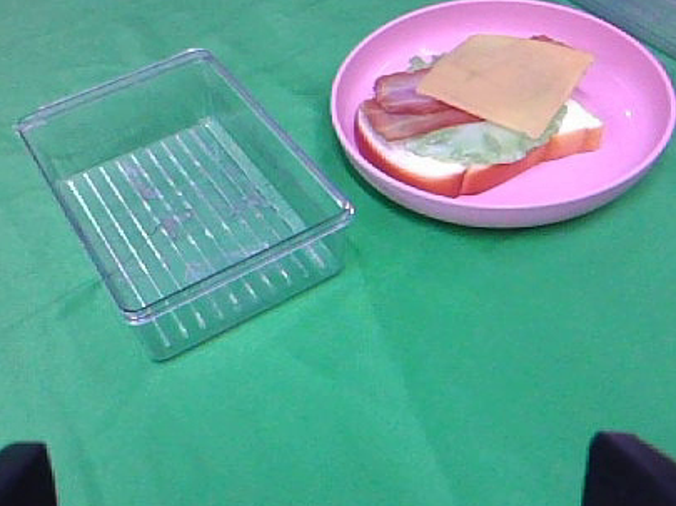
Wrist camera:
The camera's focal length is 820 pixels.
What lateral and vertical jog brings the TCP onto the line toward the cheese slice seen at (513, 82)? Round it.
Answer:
13 cm to the right, 0 cm up
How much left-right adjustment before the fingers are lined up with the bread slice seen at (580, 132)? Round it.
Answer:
17 cm to the right
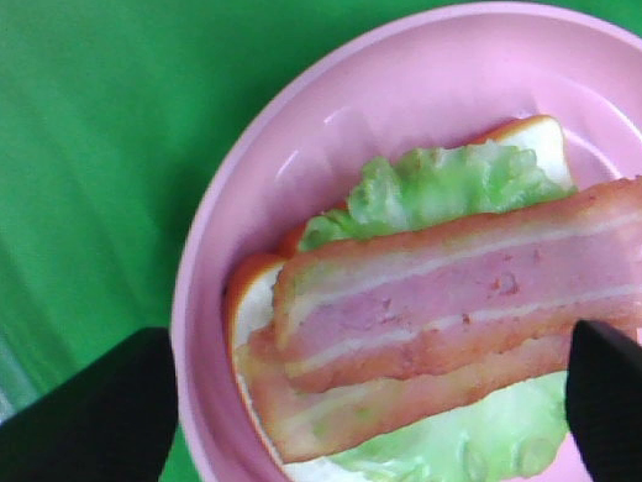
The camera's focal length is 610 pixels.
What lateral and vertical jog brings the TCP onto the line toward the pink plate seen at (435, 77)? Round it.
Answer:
2 cm to the right, 4 cm up
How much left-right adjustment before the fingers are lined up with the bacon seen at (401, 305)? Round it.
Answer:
1 cm to the right
